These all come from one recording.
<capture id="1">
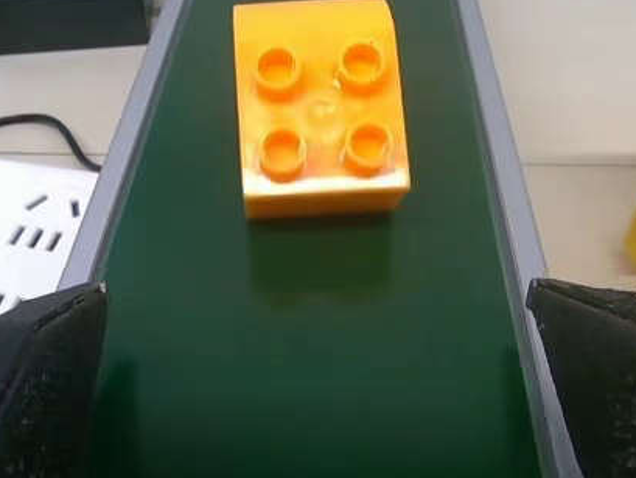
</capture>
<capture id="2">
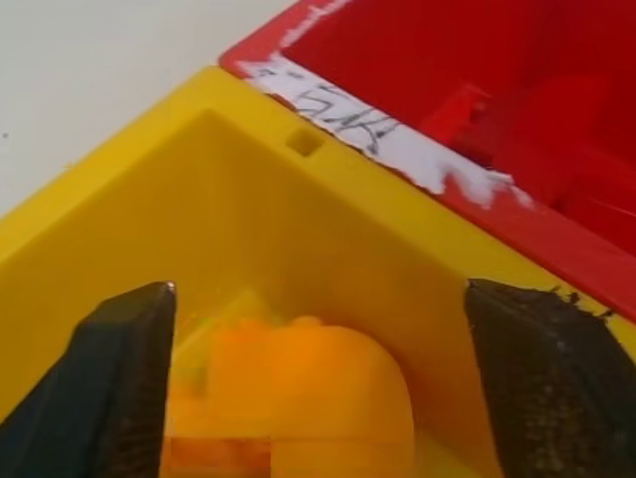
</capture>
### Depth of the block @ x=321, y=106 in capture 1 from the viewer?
11.7 cm

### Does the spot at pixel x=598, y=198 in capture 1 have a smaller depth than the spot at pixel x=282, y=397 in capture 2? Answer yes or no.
no

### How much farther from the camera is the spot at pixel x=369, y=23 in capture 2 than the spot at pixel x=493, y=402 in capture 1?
5.4 cm

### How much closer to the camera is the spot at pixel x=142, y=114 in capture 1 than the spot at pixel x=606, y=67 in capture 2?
3.9 cm

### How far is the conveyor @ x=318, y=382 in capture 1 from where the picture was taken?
10.5 cm

